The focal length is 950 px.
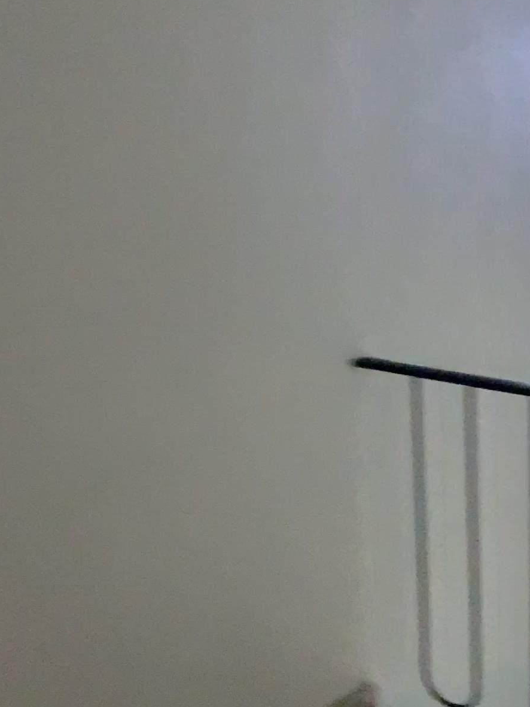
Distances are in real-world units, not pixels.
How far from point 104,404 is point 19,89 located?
59cm

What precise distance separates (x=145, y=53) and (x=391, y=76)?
0.71 m

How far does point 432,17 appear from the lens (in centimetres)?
230

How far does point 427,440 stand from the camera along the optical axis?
253 centimetres

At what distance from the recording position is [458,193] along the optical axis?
2.47m

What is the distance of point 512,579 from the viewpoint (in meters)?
2.91

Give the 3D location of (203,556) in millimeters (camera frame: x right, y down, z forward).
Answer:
(-132, 433, 2035)

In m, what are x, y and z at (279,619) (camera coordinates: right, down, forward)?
(0.03, 0.62, 2.22)

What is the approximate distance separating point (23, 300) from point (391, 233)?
39.3 inches

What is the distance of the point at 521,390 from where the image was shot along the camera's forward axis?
2.79m

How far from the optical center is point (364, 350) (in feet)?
7.55

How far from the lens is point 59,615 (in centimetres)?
180

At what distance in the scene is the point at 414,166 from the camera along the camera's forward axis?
91.8 inches

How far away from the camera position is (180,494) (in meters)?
1.97

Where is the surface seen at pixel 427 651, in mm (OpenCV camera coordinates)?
(442, 809, 2604)

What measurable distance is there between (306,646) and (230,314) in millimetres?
864
